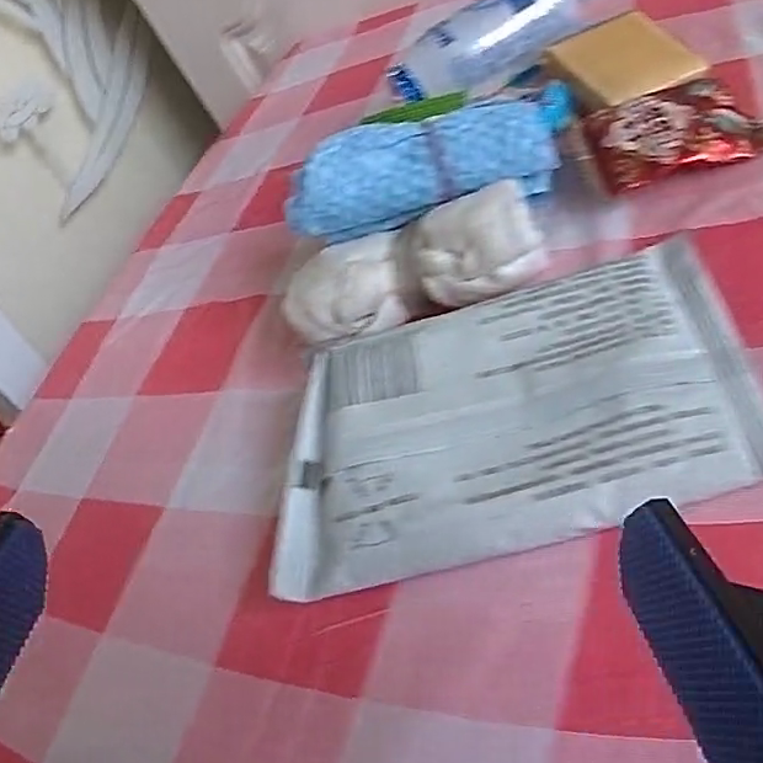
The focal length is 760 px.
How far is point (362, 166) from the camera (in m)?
0.273
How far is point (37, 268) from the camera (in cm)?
66.1
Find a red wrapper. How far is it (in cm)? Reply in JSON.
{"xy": [646, 139], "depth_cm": 26.2}
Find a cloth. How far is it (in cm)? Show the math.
Pixel: (366, 179)
Edge pixels: (289, 197), (550, 137)
Size in the image = sqrt((550 - 289)^2 + (197 - 137)^2) = 268 px
Actual size: about 10.0 cm
Depth = focal length * actual size / size in the image = 760 * 10.0 / 268 = 28.4 cm
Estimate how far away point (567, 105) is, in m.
0.311
